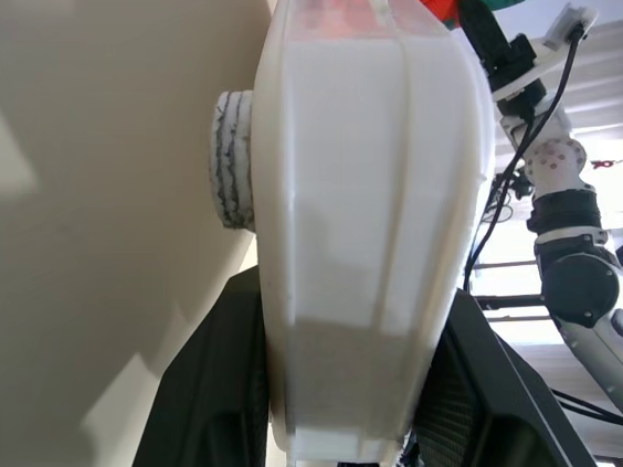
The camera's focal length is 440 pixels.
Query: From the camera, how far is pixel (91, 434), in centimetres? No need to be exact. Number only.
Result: 8
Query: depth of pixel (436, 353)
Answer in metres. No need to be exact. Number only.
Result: 0.07
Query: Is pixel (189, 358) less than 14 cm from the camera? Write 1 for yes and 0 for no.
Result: 1
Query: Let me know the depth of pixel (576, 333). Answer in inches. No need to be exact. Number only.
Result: 15
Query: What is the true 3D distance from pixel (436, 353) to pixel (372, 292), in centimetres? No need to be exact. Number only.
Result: 2
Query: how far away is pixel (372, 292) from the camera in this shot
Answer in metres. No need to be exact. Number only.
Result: 0.06
